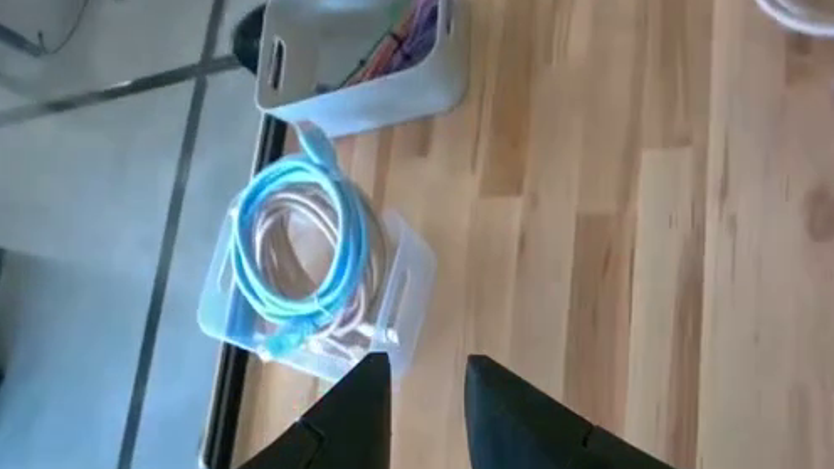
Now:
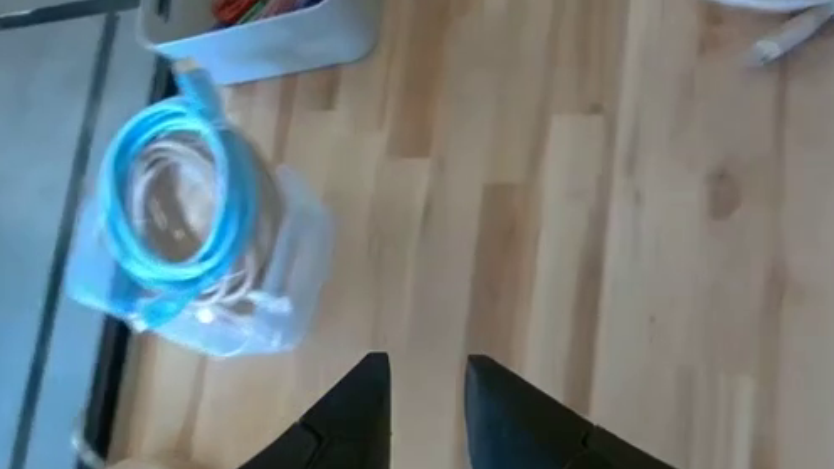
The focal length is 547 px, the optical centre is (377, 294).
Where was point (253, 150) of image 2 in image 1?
[361, 197]
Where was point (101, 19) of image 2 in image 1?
[192, 84]
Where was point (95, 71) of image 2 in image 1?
[187, 131]
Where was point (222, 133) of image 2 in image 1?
[338, 183]
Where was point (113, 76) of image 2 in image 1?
[203, 135]
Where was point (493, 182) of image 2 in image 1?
[586, 214]
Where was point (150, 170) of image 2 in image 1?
[269, 218]
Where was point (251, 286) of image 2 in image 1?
[361, 319]
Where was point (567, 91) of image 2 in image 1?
[654, 126]
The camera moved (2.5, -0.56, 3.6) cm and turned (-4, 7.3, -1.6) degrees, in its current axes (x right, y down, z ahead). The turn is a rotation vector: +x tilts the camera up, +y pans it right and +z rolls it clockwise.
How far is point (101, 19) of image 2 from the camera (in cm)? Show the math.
In image 1: (192, 84)
Lens distortion: small
With the camera's turn undone = (192, 84) rotated by (4, -7.3, 1.6) degrees = (110, 19)
Disparity in x = 110 - 101 = 9 px, too small to triangulate
Estimated depth ≈ 202.4 cm
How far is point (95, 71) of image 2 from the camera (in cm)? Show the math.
In image 1: (187, 131)
Lens distortion: small
With the camera's turn undone = (187, 131) rotated by (4, -7.3, 1.6) degrees = (104, 71)
Disparity in x = 104 - 95 = 9 px, too small to triangulate
Estimated depth ≈ 198.1 cm
